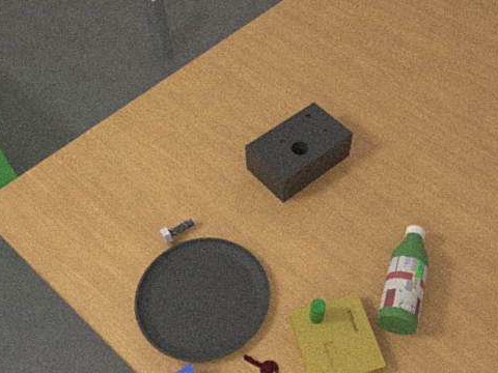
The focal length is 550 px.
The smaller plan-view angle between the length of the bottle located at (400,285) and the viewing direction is 23 degrees.
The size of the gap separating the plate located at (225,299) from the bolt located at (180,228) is 10 millimetres.
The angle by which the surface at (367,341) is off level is 0 degrees.
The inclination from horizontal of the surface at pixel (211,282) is 0 degrees.
